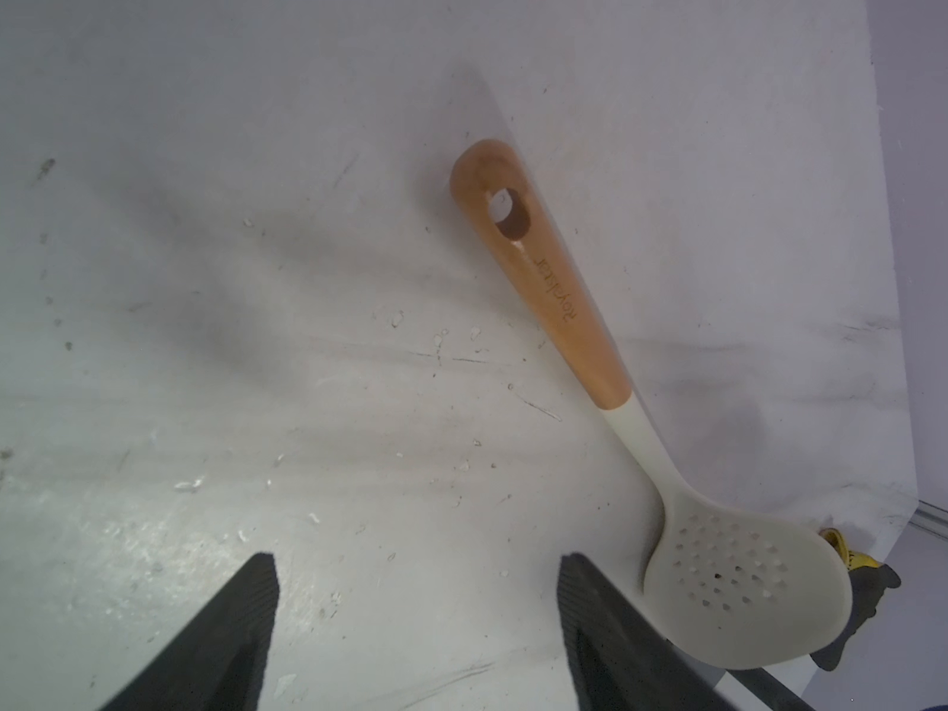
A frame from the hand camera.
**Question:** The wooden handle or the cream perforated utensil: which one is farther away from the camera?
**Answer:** The cream perforated utensil.

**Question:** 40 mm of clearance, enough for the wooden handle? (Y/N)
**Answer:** Y.

